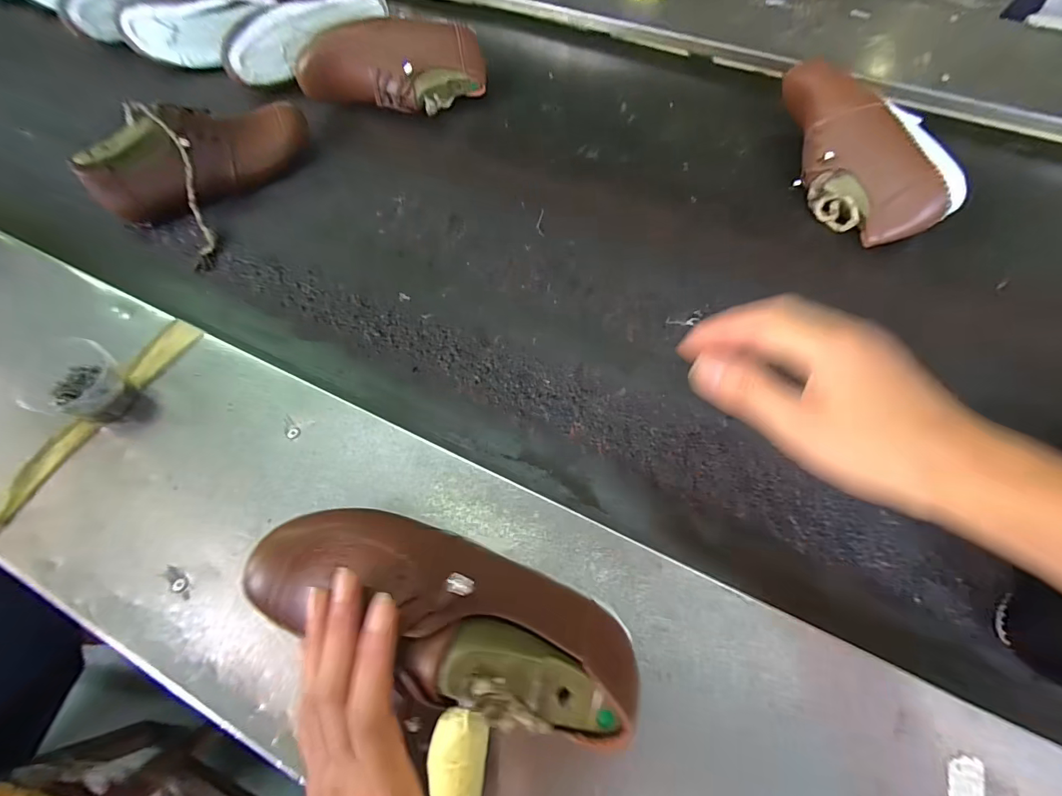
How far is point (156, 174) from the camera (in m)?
0.494
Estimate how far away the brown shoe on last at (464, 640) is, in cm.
26.9
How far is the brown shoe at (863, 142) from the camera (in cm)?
51.7
